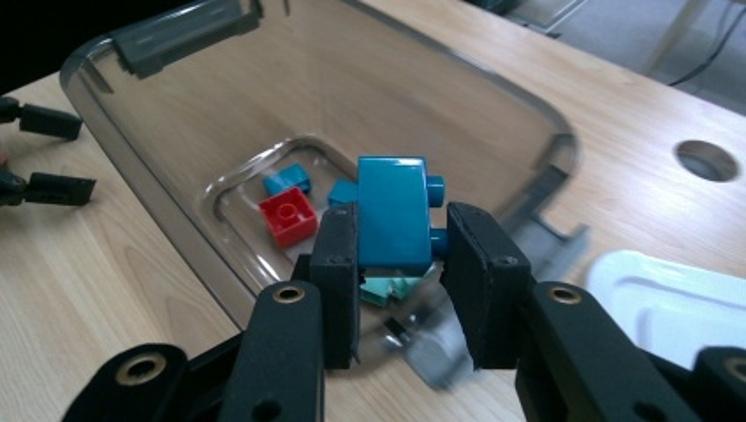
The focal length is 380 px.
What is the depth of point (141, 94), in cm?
23.8
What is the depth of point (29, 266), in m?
0.274
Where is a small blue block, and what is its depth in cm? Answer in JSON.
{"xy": [291, 178], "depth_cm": 29.1}
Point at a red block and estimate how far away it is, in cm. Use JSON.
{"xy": [289, 213], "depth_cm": 27.5}
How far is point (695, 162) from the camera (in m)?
0.336
